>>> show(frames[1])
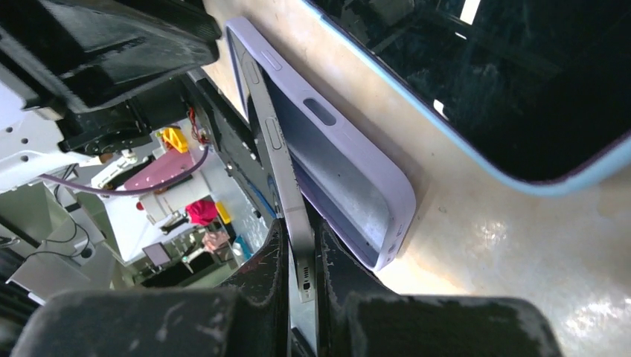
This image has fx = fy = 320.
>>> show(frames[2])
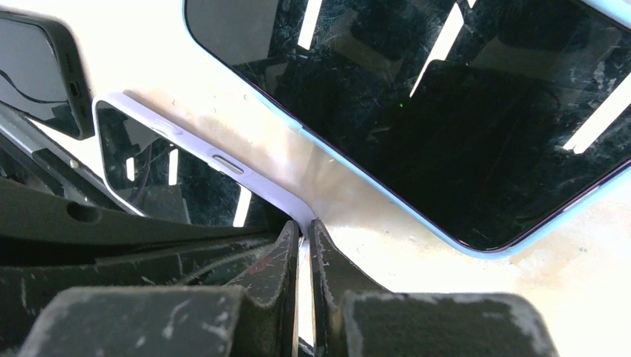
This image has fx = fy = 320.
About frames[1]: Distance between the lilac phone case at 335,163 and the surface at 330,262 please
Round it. 6 centimetres
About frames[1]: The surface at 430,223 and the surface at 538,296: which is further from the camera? The surface at 430,223
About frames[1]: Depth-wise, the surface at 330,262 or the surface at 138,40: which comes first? The surface at 330,262
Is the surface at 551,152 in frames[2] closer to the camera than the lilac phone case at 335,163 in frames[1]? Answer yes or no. Yes
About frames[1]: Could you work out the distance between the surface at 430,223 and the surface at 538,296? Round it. 4 centimetres
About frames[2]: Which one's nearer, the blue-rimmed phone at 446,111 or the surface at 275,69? The blue-rimmed phone at 446,111
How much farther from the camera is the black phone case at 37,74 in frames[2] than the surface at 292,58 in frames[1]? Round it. 6 centimetres
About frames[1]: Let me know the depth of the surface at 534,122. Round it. 6 centimetres
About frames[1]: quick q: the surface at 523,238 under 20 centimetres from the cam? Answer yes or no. Yes
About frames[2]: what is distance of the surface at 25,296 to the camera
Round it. 7 centimetres
